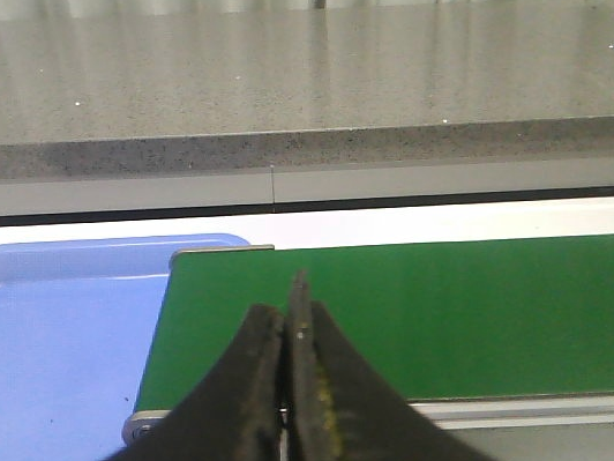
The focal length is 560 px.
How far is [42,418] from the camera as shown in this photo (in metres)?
0.385

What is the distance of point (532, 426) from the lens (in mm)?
325

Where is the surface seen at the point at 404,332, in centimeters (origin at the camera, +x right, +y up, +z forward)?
(6.0, -6.3, 35.7)

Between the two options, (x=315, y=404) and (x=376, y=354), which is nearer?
(x=315, y=404)

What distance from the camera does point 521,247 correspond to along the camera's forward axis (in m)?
0.429

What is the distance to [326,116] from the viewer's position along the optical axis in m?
0.593

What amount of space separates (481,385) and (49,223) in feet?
1.564

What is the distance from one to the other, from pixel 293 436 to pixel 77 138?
540 mm

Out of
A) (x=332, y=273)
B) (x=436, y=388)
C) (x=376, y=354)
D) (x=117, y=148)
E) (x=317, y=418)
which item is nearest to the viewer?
(x=317, y=418)

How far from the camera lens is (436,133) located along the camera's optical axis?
57.1cm

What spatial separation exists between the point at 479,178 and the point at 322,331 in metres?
0.539

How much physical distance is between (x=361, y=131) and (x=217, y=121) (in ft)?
0.496

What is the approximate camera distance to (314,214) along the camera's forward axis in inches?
23.94

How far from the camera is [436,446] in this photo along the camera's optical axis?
0.067m

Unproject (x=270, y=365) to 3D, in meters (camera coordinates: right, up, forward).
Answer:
(-0.006, -0.021, 0.090)

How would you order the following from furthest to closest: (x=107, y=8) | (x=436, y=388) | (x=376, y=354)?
(x=107, y=8), (x=376, y=354), (x=436, y=388)

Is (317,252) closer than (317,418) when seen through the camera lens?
No

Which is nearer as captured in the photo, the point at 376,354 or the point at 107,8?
the point at 376,354

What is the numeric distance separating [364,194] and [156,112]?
9.65 inches

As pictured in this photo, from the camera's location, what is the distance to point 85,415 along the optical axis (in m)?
0.387

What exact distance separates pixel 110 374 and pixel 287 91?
38.7cm

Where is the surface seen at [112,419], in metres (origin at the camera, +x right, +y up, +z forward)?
(-0.131, -0.127, 0.383)

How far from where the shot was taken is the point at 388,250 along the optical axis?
43.1 centimetres
